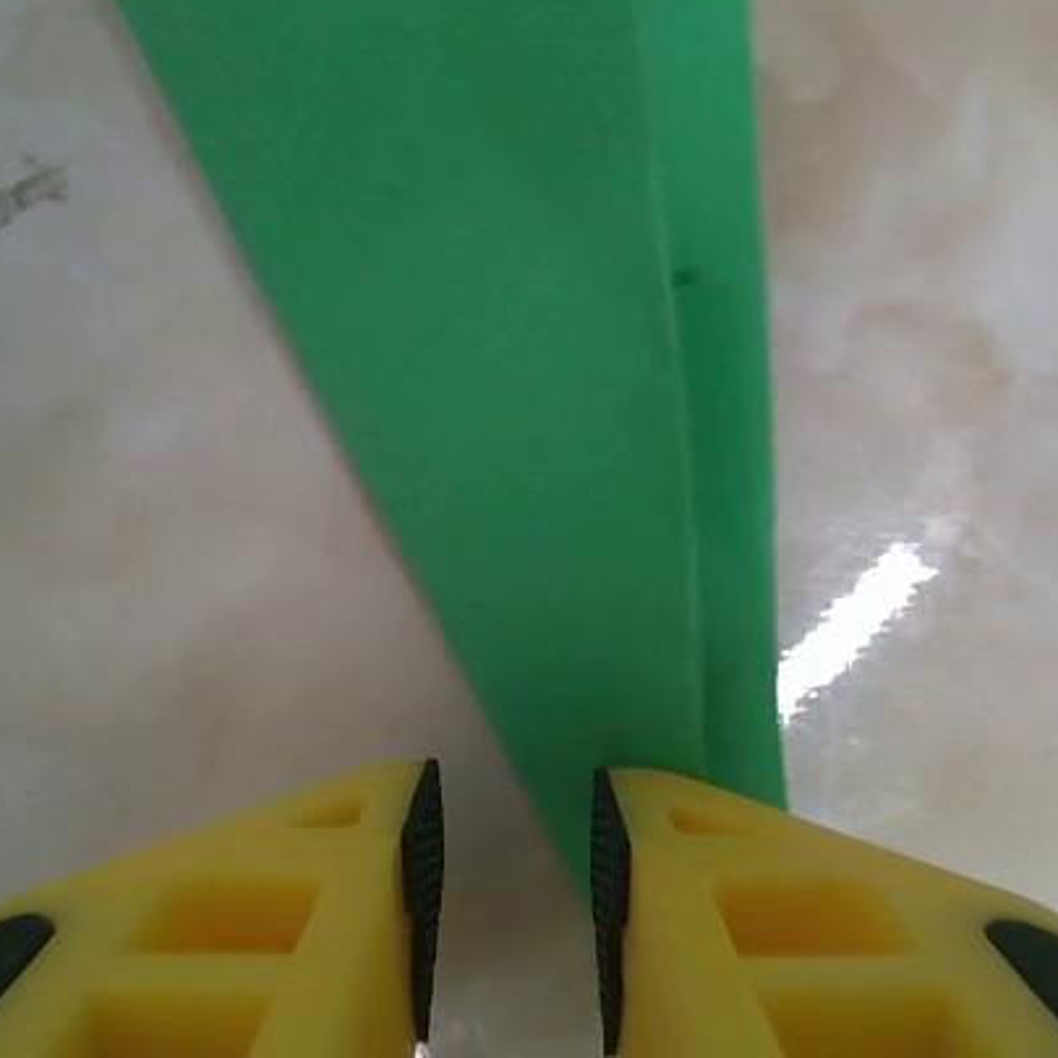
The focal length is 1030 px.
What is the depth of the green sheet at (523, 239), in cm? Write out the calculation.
True size ≈ 4.8 cm
Edges: (299, 353), (751, 123)
Size in the image = √((751 - 299)² + (353 - 123)²) = 507 px
Distance = focal length · true size / size in the image = 1030 · 4.8 / 507 = 9.8 cm
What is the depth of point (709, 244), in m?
0.097
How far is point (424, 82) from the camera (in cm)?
9.3
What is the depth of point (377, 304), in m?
0.094
